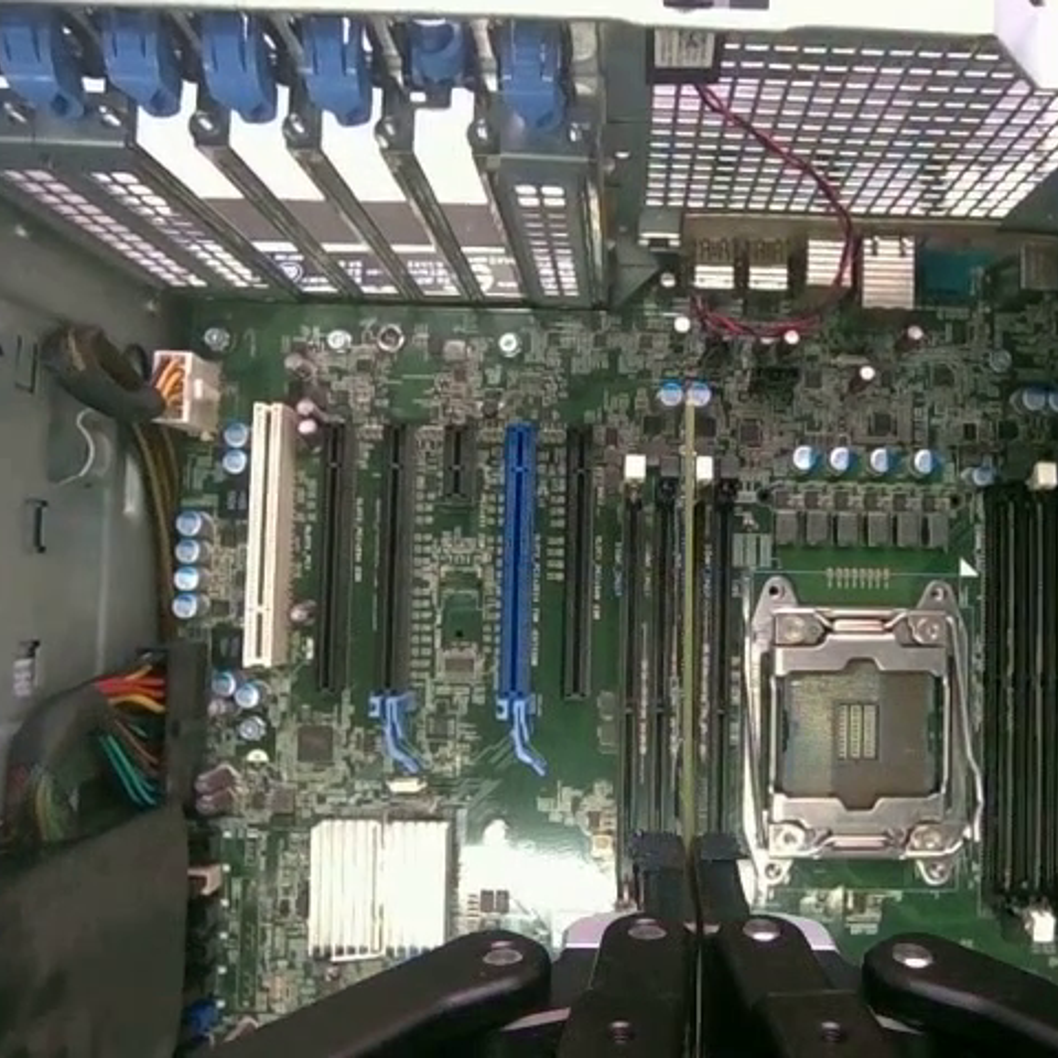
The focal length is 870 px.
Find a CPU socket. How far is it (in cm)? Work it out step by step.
Location: (858, 759)
Opposite edges: (862, 609), (862, 856)
Size in pixels = 856 - 609 = 247 px
Real size ≈ 8.2 cm
Depth = focal length × real size / size in pixels = 870 × 8.2 / 247 = 28.9 cm
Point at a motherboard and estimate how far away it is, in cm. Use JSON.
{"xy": [545, 585], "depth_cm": 29.4}
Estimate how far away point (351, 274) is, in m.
0.272
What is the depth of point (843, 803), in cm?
29.0
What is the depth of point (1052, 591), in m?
0.295
